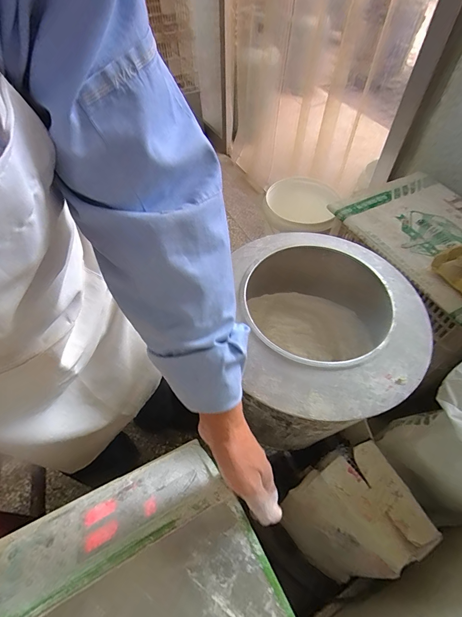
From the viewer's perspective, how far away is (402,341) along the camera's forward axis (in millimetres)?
458

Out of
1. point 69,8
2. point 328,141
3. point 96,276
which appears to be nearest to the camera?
point 69,8

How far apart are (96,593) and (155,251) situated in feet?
1.17

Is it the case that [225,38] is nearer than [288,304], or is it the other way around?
[288,304]

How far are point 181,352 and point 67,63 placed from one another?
0.22m

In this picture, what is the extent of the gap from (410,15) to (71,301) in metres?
1.62

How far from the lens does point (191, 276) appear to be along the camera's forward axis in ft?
0.84

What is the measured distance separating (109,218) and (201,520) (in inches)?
13.37

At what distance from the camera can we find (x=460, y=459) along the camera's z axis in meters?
0.55

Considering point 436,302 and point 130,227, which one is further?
point 436,302

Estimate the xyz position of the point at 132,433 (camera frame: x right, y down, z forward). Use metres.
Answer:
(-0.332, 0.425, 1.070)

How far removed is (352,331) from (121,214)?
574mm

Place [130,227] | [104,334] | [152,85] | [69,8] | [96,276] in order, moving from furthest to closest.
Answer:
[104,334]
[96,276]
[130,227]
[152,85]
[69,8]

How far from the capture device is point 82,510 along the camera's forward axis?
1.407 ft

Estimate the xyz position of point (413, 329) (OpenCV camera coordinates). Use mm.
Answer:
(275, 32, 476)

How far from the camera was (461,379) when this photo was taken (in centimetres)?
48.5

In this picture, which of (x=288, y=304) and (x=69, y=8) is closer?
(x=69, y=8)

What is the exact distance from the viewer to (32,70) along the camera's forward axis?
0.17 metres

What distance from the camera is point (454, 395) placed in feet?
1.59

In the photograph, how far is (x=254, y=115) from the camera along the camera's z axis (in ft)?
5.59

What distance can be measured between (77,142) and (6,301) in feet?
0.37

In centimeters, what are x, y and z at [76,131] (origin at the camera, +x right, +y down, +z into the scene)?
(-9.0, -10.3, 18.4)

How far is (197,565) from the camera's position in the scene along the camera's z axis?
339 mm
